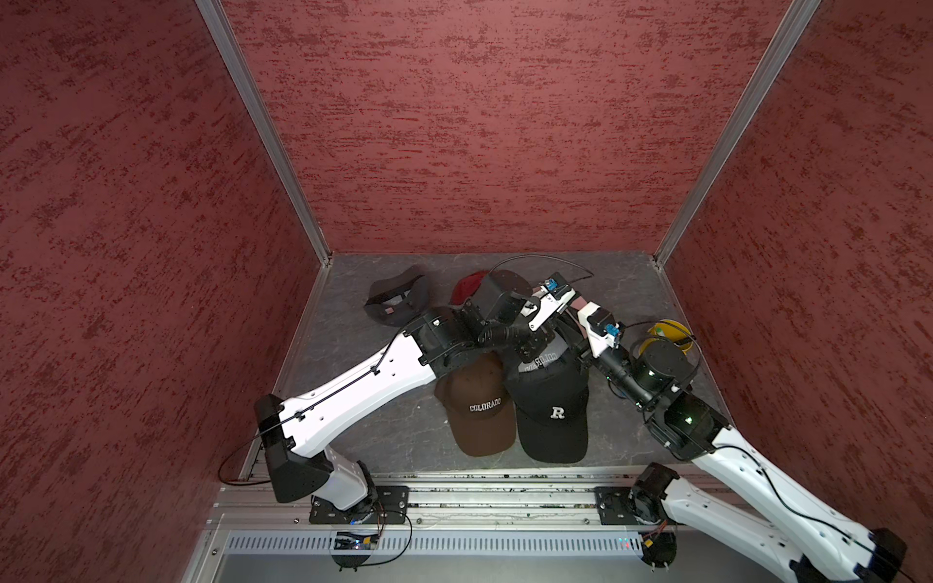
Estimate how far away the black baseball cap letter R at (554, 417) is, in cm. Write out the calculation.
Real span ≈ 18.1 cm
Edge pixels: (518, 417), (590, 417)
Apparent span = 590 − 518 = 72 px
Focal length ≈ 350 px
Depth = focal length × real span ÷ apparent span = 350 × 18.1 ÷ 72 = 88.0 cm
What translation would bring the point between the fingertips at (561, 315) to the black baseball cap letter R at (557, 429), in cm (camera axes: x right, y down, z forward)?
3.4, 29.0, 18.8
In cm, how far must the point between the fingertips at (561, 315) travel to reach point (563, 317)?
2.5
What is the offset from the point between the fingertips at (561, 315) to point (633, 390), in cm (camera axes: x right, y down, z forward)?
8.6, 10.9, -11.1
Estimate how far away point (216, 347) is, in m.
0.757
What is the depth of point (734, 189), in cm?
92.6
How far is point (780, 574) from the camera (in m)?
0.485
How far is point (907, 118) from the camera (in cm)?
55.5
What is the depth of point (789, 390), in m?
0.759
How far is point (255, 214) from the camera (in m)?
0.890
